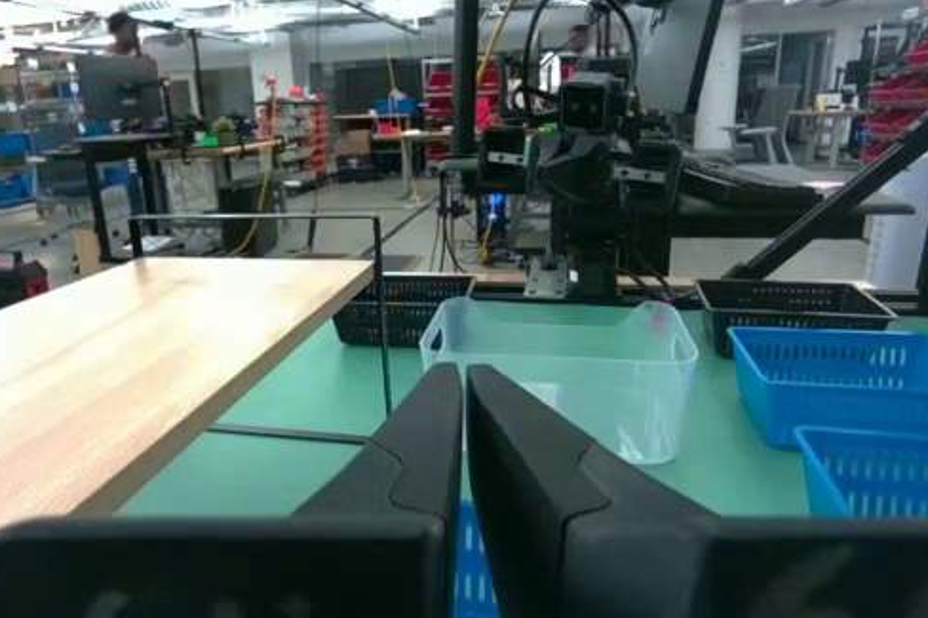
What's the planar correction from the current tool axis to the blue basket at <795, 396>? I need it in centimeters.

The alignment correction needed for the blue basket at <795, 396> in gripper coordinates is 25.3 cm right and 16.0 cm down.

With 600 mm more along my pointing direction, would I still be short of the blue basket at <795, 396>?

no

